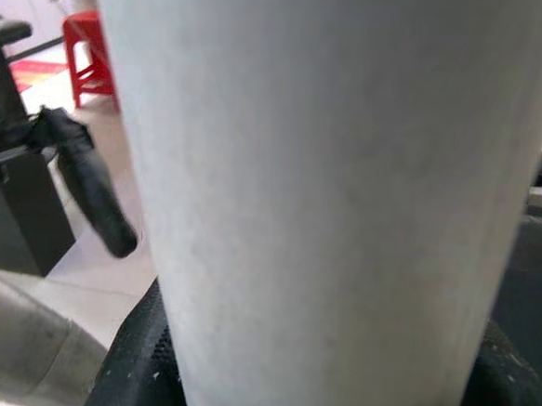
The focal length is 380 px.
Please give distance of pixel x=18, y=376 from pixel x=128, y=329. Give it in inches.
Answer: about 13.1 inches
Say whether pixel x=59, y=371 is located less than 6.1 inches from the camera that shot this.
Answer: no
Work out how far pixel x=213, y=111 is from pixel x=183, y=263. Give it in inches.
Answer: about 1.0 inches
camera to pixel x=213, y=111 distance pls
Give it in inches.
Answer: about 2.0 inches
By what amount is pixel x=18, y=376 deeper than pixel x=330, y=360, in inches?
Answer: about 9.9 inches
